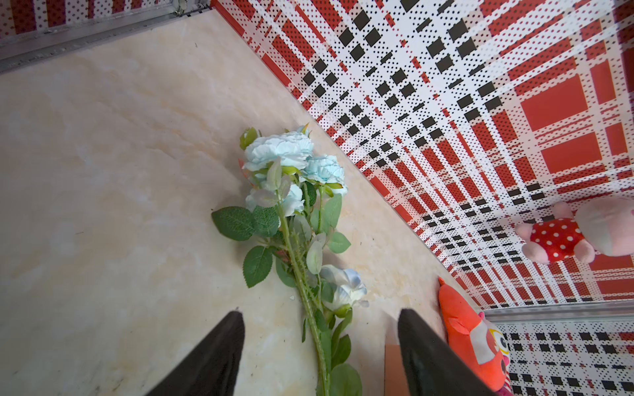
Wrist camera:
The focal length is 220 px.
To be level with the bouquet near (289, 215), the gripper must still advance sixteen centimetres.
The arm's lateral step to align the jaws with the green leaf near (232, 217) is ten centimetres left.
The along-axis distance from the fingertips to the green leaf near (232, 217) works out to fifteen centimetres.
